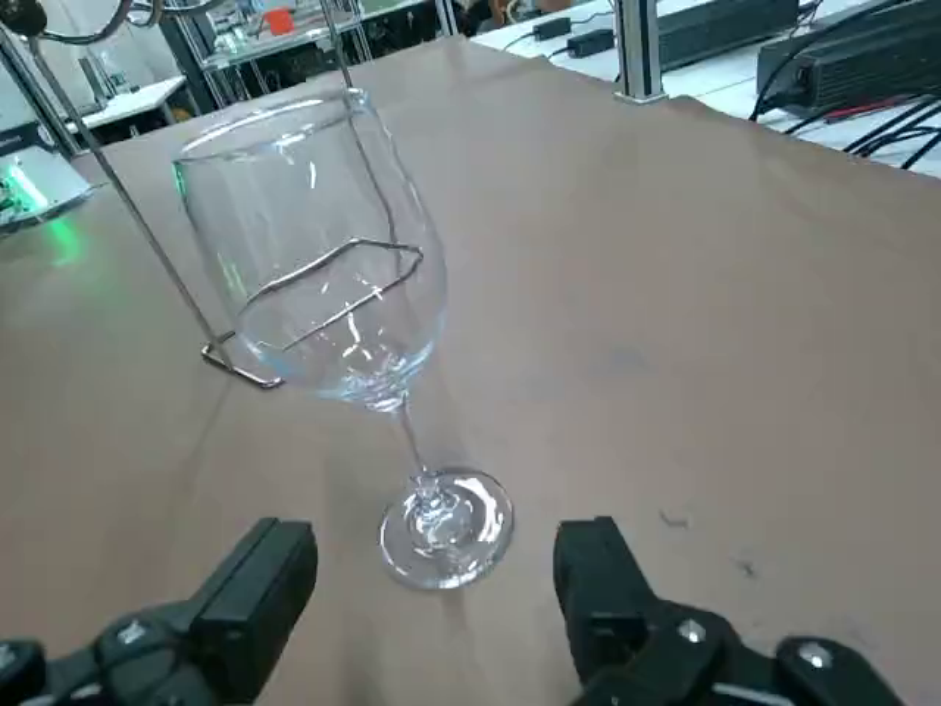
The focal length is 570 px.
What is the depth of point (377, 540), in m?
0.29
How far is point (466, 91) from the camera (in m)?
1.06
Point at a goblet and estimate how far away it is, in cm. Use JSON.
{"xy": [318, 241], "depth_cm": 16.8}
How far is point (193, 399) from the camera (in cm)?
43.6
